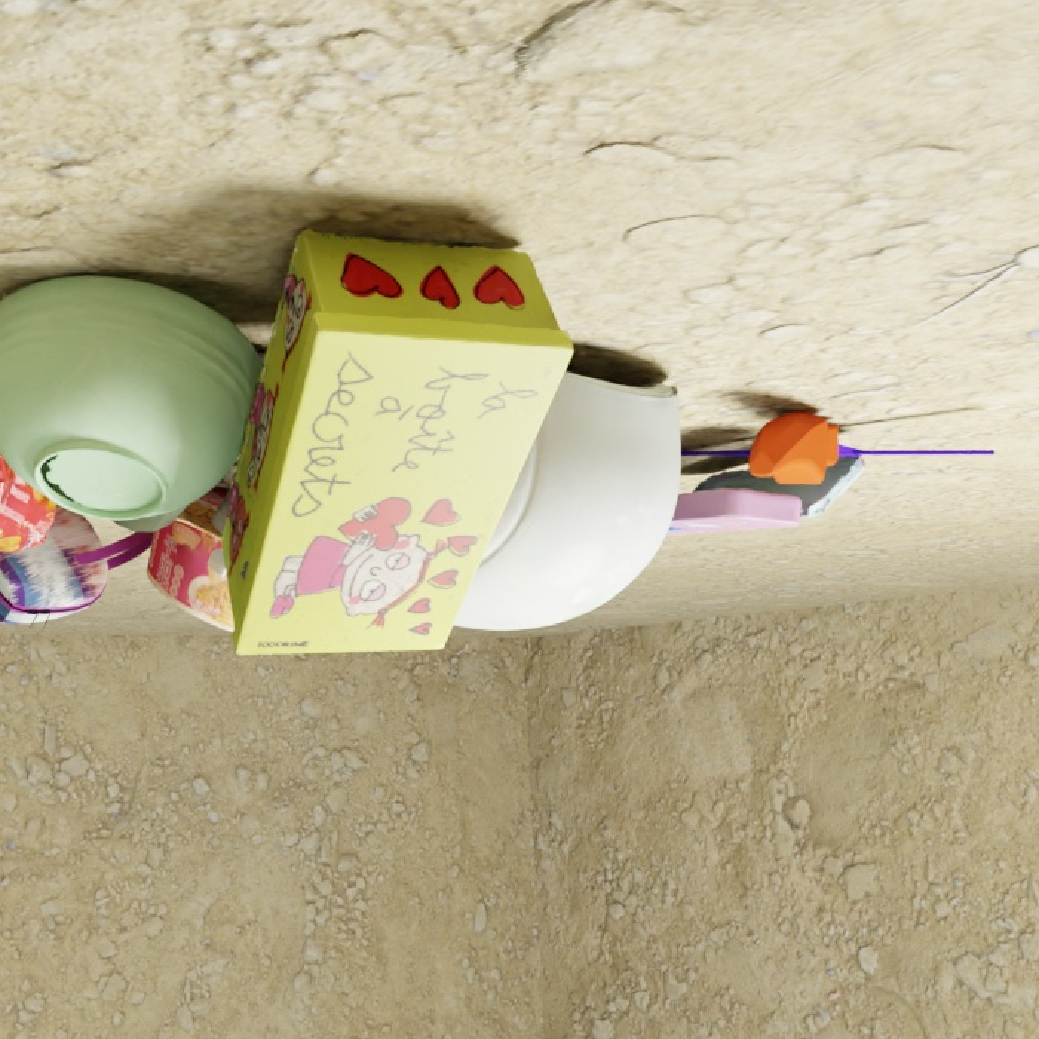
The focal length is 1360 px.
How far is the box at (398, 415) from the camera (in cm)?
67.0
